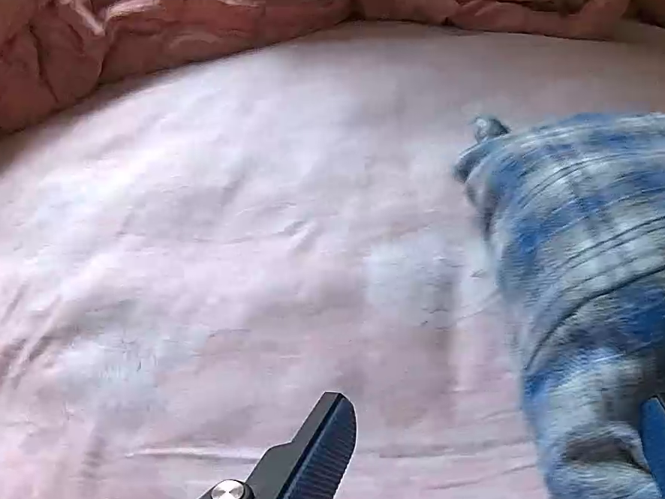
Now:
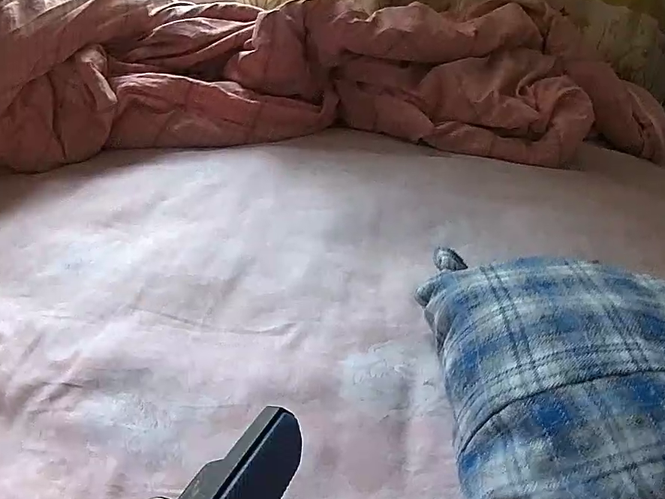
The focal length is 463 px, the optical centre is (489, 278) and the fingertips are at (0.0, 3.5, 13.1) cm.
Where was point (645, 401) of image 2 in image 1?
out of view
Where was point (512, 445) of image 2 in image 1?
[595, 362]
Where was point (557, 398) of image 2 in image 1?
[657, 289]
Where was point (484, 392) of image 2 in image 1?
[552, 285]
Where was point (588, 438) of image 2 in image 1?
out of view
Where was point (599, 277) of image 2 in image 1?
out of view
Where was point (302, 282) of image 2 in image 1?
[315, 174]
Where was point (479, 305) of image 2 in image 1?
[534, 168]
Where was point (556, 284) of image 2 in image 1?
[631, 137]
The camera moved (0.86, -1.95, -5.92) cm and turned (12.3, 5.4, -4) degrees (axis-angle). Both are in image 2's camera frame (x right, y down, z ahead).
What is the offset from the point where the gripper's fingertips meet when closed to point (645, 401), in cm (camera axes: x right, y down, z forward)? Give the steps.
Match in image 1: out of view, so can't triangulate
Depth ≈ 18.4 cm
Right of the camera ≈ 6.7 cm
Down from the camera ≈ 5.3 cm
From the fingertips = (right, down, depth) - fingertips = (6.7, 5.3, 18.4) - (0.0, 3.5, 13.1) = (6.7, 1.8, 5.3) cm
Is that point where the fingertips would close? no
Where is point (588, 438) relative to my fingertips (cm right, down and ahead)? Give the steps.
Match in image 1: out of view, so can't triangulate
Depth ≈ 17.1 cm
Right of the camera ≈ 3.9 cm
Down from the camera ≈ 6.3 cm
From the fingertips = (right, down, depth) - fingertips = (3.9, 6.3, 17.1) - (0.0, 3.5, 13.1) = (3.9, 2.8, 4.0) cm
Is that point where the fingertips would close? no
